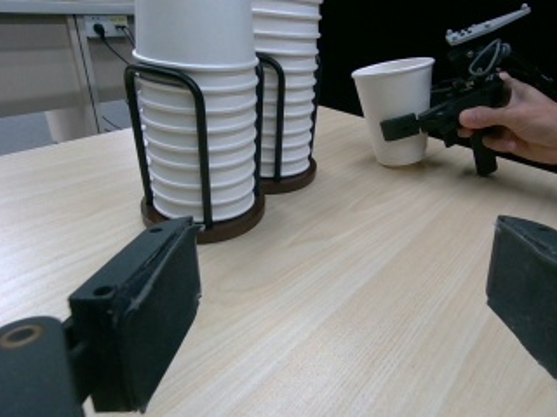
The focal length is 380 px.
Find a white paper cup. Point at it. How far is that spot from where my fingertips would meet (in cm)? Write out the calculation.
Where the fingertips would meet: at (349, 230), depth ≈ 11.2 cm
White paper cup: at (194, 33), depth ≈ 23.5 cm
Ahead = object depth - fingertip depth = 23.5 - 11.2 = 12.3 cm
Right of the fingertips ≈ -8.5 cm
Down from the fingertips ≈ -11.6 cm
Total distance = √(ahead² + right² + down²) = √(12.3² + (-8.5)² + (-11.6)²) = 18.9 cm
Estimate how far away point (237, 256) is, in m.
0.287
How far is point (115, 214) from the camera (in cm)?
32.3
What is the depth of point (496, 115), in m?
0.379
